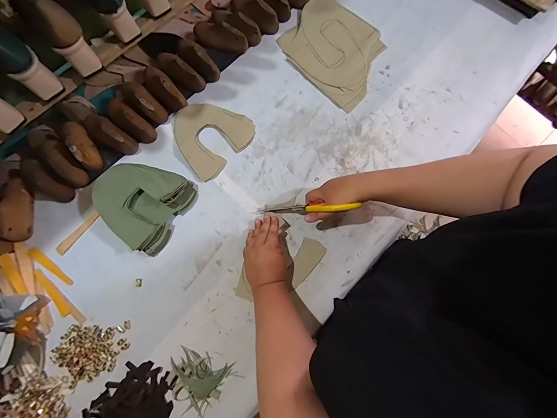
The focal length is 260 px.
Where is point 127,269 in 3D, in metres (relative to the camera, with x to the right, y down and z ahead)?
(-0.317, 0.127, 0.549)

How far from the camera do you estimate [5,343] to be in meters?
0.467

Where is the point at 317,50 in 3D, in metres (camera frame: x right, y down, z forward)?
(0.097, -0.391, 0.647)

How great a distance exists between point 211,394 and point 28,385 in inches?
13.74

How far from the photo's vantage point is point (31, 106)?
1.678ft

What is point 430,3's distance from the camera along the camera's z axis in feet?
2.213

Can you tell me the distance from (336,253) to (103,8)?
0.635 meters

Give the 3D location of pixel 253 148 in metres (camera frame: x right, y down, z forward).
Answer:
(-0.058, -0.141, 0.607)

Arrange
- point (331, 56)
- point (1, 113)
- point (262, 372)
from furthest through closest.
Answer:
point (331, 56) > point (1, 113) > point (262, 372)

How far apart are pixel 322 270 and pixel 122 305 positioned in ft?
1.362

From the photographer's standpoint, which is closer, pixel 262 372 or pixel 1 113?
pixel 262 372

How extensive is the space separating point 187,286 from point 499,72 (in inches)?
34.72

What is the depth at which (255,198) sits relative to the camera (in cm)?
58.4

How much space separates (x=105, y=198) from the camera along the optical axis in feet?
1.728

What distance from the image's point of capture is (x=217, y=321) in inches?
20.83

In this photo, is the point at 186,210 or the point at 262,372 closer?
the point at 262,372

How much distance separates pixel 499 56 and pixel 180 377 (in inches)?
40.17

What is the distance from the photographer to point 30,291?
0.531 m

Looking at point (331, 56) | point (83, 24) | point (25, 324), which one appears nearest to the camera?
point (25, 324)

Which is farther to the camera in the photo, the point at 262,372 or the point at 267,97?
the point at 267,97

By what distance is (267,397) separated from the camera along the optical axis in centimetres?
32.2

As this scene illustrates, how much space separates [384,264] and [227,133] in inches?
17.63

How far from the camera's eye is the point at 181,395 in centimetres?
50.1
